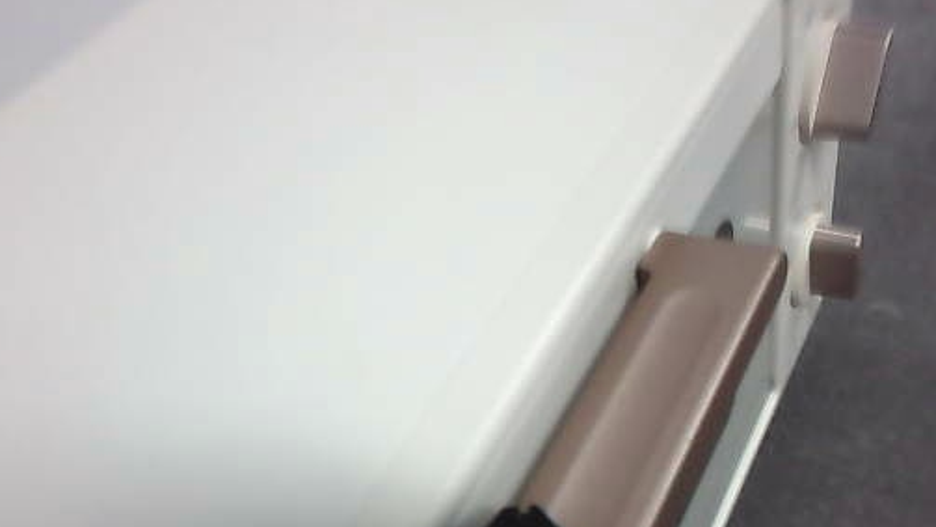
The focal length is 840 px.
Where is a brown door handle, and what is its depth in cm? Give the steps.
Pixel: (620, 468)
Endpoints: (592, 371), (720, 431)
Apparent size = sqrt((720 - 592)^2 + (431 - 371)^2) = 141 px
True size ≈ 2.6 cm
Distance from the camera = focal length * true size / apparent size = 840 * 2.6 / 141 = 15.5 cm
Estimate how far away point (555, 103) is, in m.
0.196
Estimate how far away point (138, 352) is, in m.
0.169
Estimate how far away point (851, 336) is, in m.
0.393
